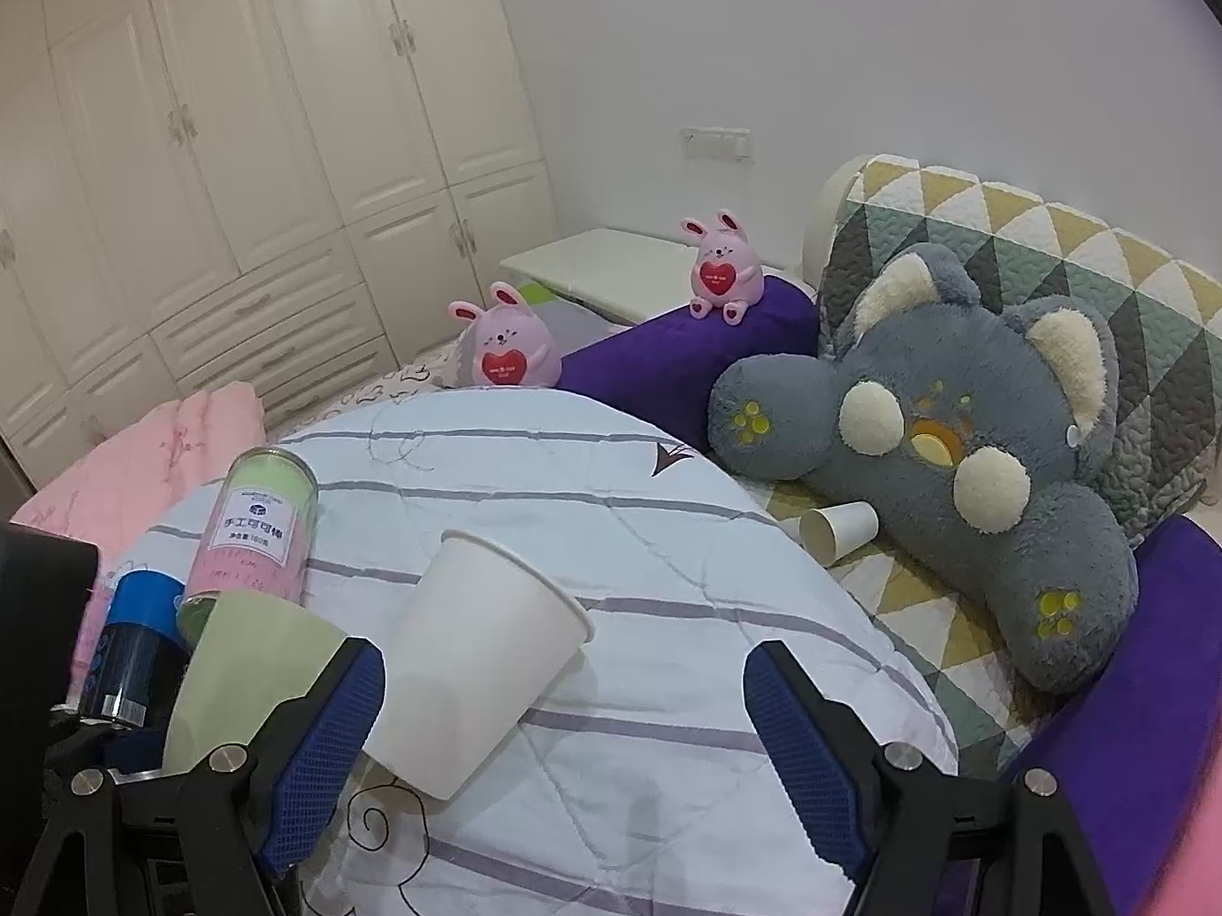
<question>Let me know the depth of the white switch plate @ (726, 144). (in cm) Return JSON.</question>
<answer>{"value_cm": 103.4}</answer>
<question>How wide do my fingers need to spread to hold the white paper cup @ (484, 635)? (in cm) Return JSON.</question>
<answer>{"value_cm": 5.6}</answer>
<question>Which one is closer to the lens, the grey plush toy @ (971, 423) or the white paper cup @ (484, 635), in this image? Return JSON.</question>
<answer>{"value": "white paper cup"}</answer>
<question>distance from the white switch plate @ (726, 144) to the white paper cup @ (484, 635)? (in cm) Return JSON.</question>
<answer>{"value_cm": 130.0}</answer>
